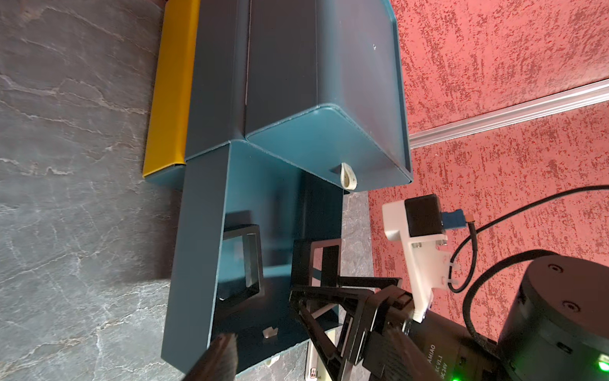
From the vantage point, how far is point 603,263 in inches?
21.12

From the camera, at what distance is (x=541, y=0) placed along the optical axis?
362mm

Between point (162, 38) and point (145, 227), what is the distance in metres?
0.198

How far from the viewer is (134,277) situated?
9.98 inches

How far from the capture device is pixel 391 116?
254 mm

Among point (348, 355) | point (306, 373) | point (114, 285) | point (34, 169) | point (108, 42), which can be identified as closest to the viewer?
point (348, 355)

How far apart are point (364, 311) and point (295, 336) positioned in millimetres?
105

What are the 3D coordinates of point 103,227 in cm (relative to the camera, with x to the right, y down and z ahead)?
(-18.2, 3.2, 24.0)

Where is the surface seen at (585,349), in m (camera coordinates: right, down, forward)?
(0.123, 0.065, 0.108)

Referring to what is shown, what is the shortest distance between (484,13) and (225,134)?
42.5cm

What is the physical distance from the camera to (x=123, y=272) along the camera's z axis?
0.810 ft

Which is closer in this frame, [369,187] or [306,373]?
[369,187]

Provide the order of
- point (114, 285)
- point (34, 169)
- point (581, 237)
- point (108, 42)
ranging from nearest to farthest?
point (34, 169) < point (114, 285) < point (108, 42) < point (581, 237)

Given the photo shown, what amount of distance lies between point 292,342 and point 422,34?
17.88 inches

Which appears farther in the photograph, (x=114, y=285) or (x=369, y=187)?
(x=369, y=187)

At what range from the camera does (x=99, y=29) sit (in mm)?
264

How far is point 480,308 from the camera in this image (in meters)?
0.645

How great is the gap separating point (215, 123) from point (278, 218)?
0.146 metres

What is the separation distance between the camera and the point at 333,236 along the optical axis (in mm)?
332

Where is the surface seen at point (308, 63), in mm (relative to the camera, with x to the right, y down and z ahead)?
(3, -71, 159)

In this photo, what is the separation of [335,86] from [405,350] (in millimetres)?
125

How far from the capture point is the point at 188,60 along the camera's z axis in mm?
253
